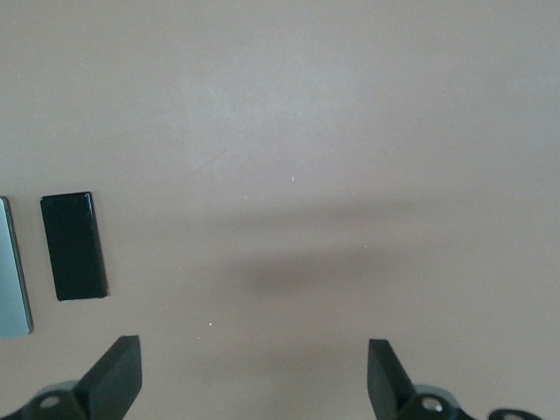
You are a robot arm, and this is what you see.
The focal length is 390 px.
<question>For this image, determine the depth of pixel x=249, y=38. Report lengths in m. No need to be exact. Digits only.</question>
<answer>0.52</answer>
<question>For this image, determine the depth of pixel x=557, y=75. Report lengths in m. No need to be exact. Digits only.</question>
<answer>0.52</answer>
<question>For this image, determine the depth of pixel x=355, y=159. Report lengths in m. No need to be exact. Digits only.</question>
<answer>0.54</answer>
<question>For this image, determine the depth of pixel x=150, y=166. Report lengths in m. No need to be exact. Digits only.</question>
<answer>0.55</answer>
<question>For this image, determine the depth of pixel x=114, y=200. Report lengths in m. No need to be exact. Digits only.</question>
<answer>0.56</answer>
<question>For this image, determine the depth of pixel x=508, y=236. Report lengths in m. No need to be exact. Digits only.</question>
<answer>0.56</answer>
